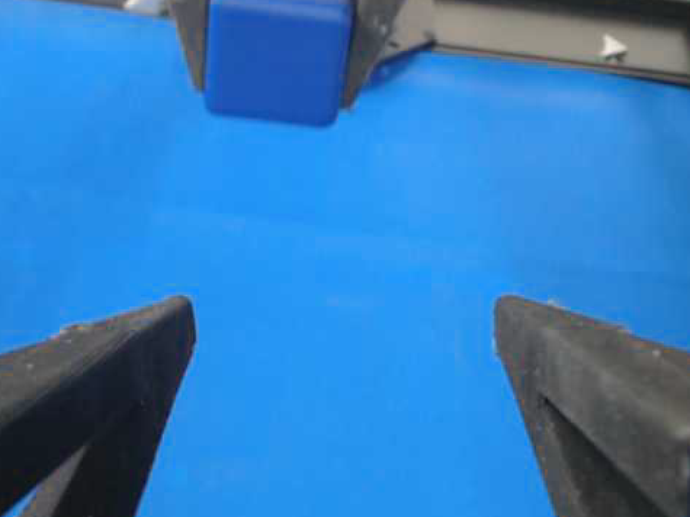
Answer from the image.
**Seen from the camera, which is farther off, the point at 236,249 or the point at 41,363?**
The point at 236,249.

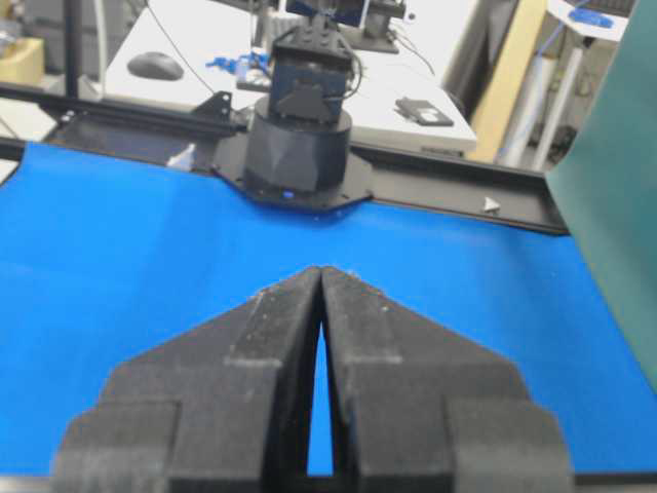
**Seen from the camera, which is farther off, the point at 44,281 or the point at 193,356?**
The point at 44,281.

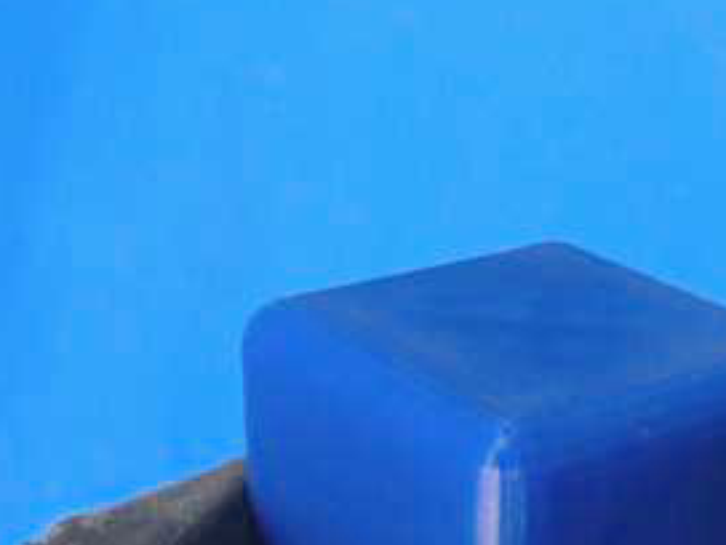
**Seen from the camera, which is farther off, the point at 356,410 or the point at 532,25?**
The point at 532,25.

